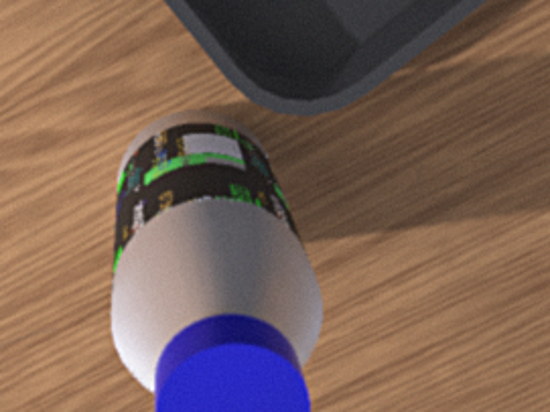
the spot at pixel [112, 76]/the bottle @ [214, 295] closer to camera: The bottle @ [214, 295].
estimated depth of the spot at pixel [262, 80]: 29 cm.
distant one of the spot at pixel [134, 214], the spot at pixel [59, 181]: The spot at pixel [59, 181].
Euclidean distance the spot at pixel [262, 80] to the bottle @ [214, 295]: 10 cm.
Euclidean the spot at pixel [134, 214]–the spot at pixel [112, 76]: 7 cm.
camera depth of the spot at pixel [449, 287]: 34 cm.
